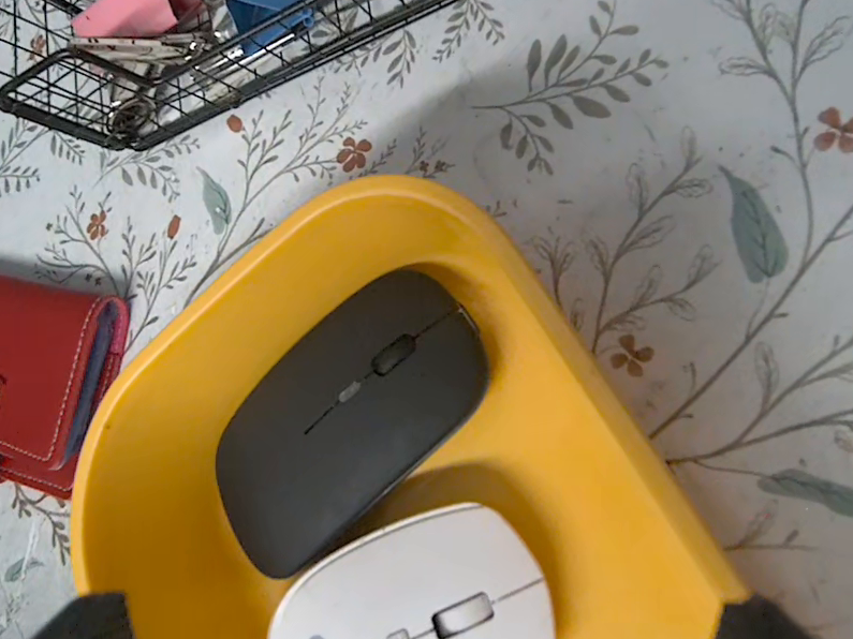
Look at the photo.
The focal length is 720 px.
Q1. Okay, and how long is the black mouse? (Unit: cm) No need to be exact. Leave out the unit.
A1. 11

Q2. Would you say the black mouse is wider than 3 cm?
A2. Yep.

